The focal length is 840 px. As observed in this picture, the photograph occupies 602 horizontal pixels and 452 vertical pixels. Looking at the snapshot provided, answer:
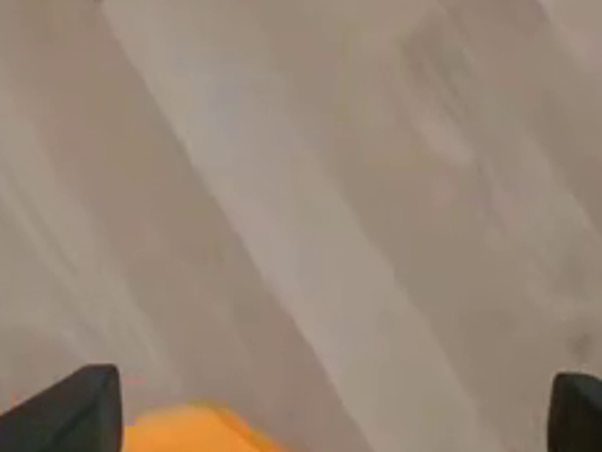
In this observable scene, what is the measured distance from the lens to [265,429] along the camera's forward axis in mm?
300

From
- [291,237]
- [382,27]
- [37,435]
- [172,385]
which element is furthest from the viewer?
[382,27]

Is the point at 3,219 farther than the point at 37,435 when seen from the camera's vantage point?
Yes

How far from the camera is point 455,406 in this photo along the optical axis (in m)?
0.322

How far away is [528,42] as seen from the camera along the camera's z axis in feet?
1.279

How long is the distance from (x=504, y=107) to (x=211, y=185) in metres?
0.137

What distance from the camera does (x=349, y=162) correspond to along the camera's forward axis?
0.345 metres

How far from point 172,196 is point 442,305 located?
113 millimetres

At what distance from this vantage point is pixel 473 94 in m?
0.372

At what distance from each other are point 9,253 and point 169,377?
0.073 meters

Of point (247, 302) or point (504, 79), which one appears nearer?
point (247, 302)

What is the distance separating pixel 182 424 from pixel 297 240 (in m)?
0.086

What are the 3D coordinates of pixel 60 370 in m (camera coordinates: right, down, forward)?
(-0.083, 0.050, 0.288)

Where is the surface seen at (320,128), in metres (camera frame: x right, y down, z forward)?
(0.008, -0.039, 0.347)

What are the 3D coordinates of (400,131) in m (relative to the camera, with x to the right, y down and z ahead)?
(0.041, -0.039, 0.357)

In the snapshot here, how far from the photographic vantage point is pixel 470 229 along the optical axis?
34.9 centimetres

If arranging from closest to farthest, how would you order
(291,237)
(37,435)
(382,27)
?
(37,435)
(291,237)
(382,27)

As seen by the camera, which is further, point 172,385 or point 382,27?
point 382,27

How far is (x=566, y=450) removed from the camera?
0.335ft

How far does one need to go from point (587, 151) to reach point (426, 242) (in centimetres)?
9.2

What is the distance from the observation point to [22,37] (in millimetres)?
327

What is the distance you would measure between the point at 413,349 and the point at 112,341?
0.114 meters

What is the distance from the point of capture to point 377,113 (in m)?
0.357
